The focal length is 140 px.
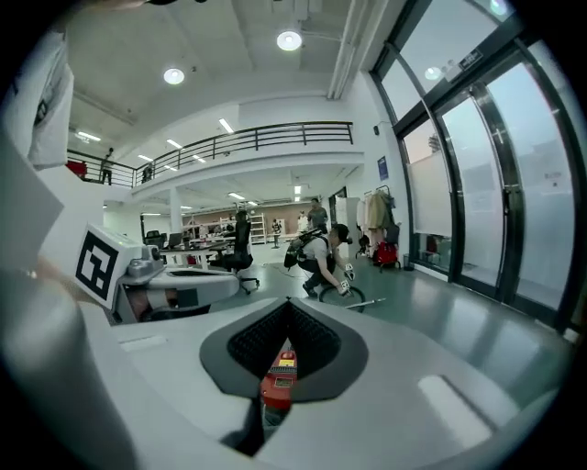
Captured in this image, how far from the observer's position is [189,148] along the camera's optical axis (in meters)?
3.10

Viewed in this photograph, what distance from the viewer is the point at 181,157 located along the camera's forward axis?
315.2cm

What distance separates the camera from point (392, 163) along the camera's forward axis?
1928mm

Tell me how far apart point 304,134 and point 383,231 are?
9.436ft

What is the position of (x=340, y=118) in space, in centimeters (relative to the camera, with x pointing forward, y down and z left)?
(298.0, -297.3, -129.2)

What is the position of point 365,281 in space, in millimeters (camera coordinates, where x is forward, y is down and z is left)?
(1864, 760, -1098)

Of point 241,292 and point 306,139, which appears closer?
point 241,292

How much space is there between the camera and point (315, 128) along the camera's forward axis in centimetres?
300.3

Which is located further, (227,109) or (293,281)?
(227,109)

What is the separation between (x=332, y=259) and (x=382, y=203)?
130.0cm

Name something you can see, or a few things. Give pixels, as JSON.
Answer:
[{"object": "red vacuum cleaner", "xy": [278, 374]}]

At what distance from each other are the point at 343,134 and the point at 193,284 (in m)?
4.07

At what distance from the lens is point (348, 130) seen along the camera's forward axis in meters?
2.99

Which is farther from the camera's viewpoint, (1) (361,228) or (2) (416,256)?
(1) (361,228)

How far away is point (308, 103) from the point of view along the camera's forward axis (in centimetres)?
301.3

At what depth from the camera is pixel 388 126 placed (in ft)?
6.12

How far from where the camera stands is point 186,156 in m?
3.14

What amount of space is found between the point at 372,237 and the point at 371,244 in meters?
0.15
